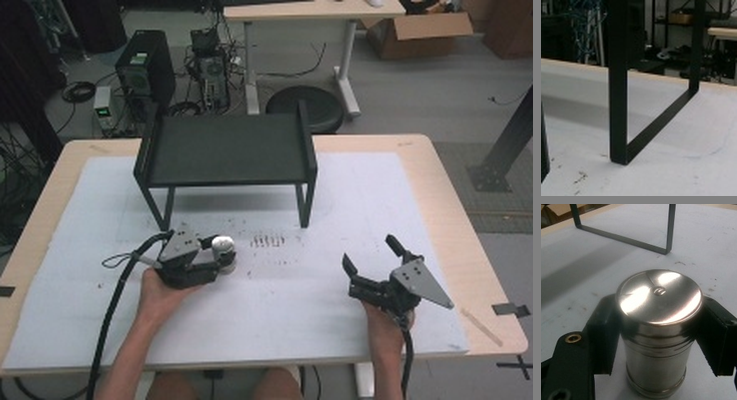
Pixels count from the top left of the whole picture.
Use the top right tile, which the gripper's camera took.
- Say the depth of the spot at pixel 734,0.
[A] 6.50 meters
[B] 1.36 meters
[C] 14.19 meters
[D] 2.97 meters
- D
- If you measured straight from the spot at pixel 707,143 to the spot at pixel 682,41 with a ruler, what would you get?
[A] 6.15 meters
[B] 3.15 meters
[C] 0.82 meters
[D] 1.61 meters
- B
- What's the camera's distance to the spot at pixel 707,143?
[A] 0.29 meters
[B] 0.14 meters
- A
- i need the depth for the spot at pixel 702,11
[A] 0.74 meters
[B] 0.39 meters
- B
